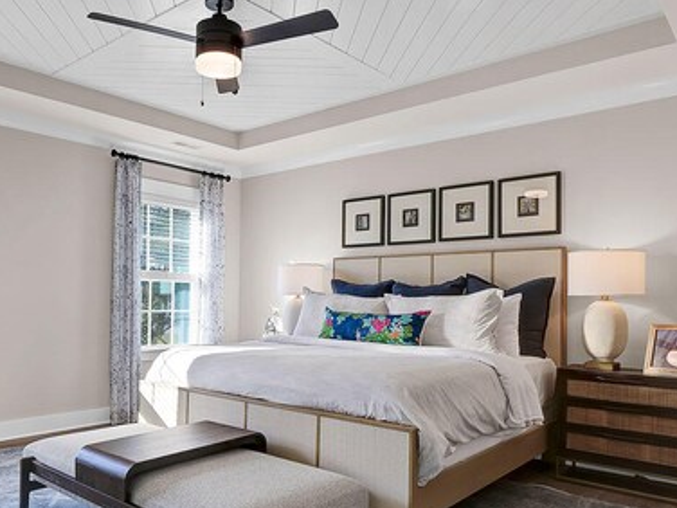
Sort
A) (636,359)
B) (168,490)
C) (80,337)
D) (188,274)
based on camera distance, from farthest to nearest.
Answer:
(188,274) → (80,337) → (636,359) → (168,490)

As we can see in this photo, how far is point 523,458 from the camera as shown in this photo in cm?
347

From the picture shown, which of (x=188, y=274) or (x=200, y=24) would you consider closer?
(x=200, y=24)

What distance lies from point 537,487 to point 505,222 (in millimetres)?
1935

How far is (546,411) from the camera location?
12.6 feet

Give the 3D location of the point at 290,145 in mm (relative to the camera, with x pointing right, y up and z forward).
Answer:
(-457, 999, 5391)

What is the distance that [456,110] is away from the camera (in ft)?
14.7

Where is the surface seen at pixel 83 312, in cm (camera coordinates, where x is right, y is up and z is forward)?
(-222, -51, 478)

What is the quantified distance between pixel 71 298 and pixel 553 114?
4062 mm

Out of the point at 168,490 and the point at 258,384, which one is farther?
the point at 258,384

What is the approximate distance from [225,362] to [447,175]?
2.59m

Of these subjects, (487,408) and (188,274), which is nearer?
(487,408)

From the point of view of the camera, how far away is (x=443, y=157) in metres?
4.93

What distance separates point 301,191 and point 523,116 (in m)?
2.22

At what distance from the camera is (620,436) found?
3.50 meters

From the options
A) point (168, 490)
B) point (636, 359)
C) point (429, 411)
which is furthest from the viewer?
point (636, 359)

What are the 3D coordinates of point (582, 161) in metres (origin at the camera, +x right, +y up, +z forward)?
(1.69, 0.64, 4.27)

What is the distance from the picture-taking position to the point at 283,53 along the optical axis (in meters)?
3.71

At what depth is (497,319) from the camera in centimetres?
394

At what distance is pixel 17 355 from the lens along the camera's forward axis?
4280 millimetres

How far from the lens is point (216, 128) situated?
17.7 ft

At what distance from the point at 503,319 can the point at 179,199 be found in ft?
10.8

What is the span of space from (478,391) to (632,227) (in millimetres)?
1834
